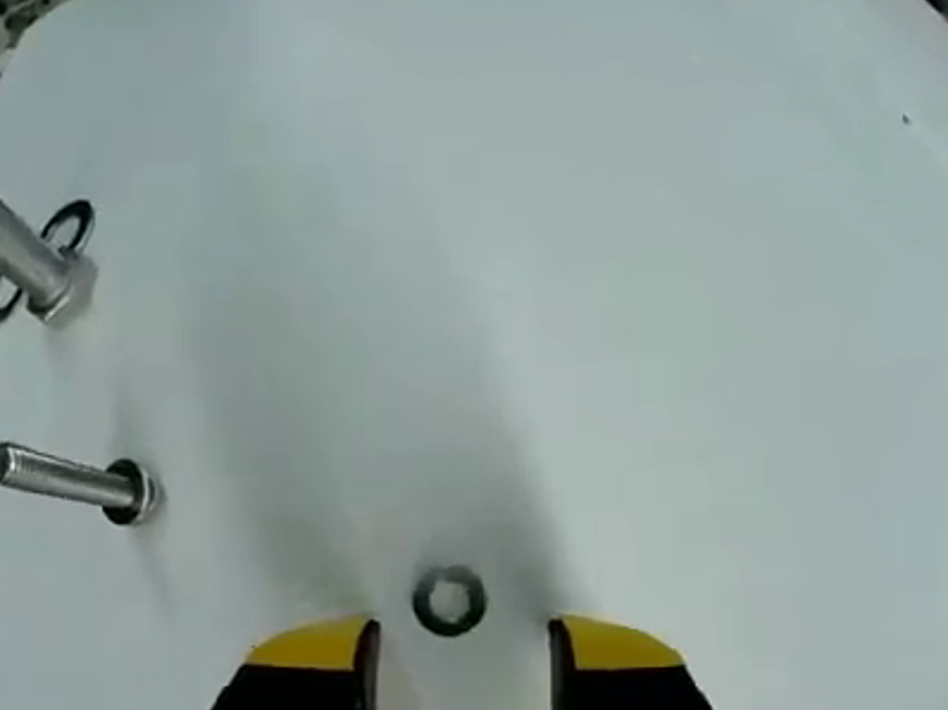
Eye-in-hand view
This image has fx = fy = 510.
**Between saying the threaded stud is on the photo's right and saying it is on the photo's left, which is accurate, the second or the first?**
the second

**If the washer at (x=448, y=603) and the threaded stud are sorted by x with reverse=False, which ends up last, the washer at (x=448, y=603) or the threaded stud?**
the washer

